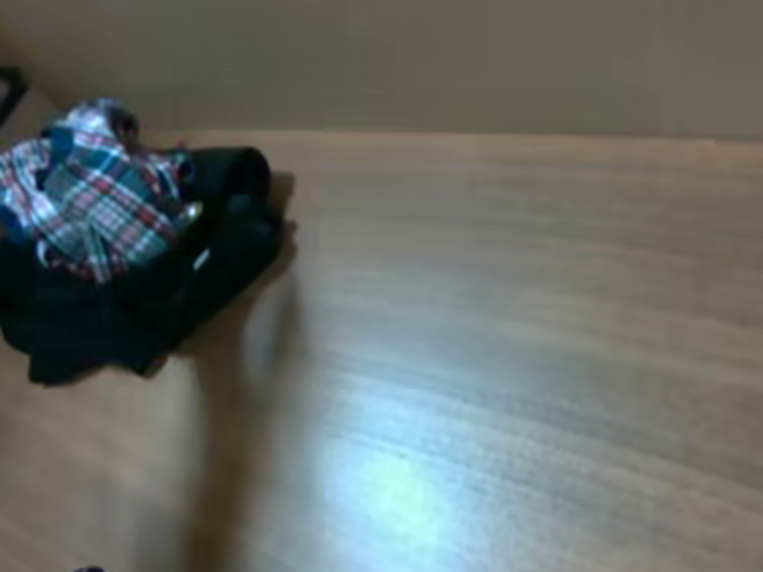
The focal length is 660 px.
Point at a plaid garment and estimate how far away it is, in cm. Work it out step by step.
Pixel: (82, 201)
Opposite edges: (43, 260), (137, 125)
Apparent size = √((137 − 43)² + (260 − 125)²) = 165 px
Actual size ≈ 14.7 cm
Distance = focal length × actual size ÷ apparent size = 660 × 14.7 ÷ 165 = 58.8 cm
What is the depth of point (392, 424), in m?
0.455
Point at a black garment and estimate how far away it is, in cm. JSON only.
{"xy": [82, 323], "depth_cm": 59.2}
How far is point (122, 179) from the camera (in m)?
0.539
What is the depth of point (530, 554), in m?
0.372
